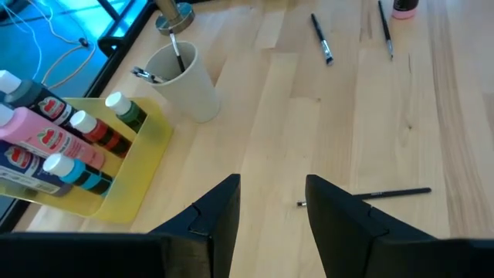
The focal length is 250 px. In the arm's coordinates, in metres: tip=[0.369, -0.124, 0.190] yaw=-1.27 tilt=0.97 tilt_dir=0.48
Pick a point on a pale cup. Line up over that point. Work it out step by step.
Pale cup: pixel (185, 77)
Where the gripper would land: (306, 259)
Gap right in the picture ≈ -0.120 m
Gap up in the picture ≈ 0.202 m
Picture right, in the arm's axes = (cos(yaw), sin(yaw)) = (cos(-1.27), sin(-1.27)) = (0.296, -0.955)
Picture up, in the arm's axes = (-sin(yaw), cos(yaw)) = (0.955, 0.296)
Move = gap right × picture right + gap up × picture up = -0.120 × (0.296, -0.955) + 0.202 × (0.955, 0.296) = (0.157, 0.174) m
Goal = tip + move = (0.369, -0.124) + (0.157, 0.174) = (0.526, 0.050) m
Length of the move = √(0.157² + 0.174²) = 0.234 m
Lined up already (within 0.02 m)? 0.234 ≥ 0.02, so no
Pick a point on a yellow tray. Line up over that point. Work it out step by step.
Yellow tray: pixel (118, 176)
Where the gripper would land: (306, 259)
Gap right in the picture ≈ -0.221 m
Gap up in the picture ≈ 0.097 m
Picture right, in the arm's axes = (cos(yaw), sin(yaw)) = (cos(-1.27), sin(-1.27)) = (0.296, -0.955)
Picture up, in the arm's axes = (-sin(yaw), cos(yaw)) = (0.955, 0.296)
Move = gap right × picture right + gap up × picture up = -0.221 × (0.296, -0.955) + 0.097 × (0.955, 0.296) = (0.027, 0.240) m
Goal = tip + move = (0.369, -0.124) + (0.027, 0.240) = (0.396, 0.116) m
Length of the move = √(0.027² + 0.240²) = 0.242 m
Lined up already (within 0.02 m)? 0.242 ≥ 0.02, so no
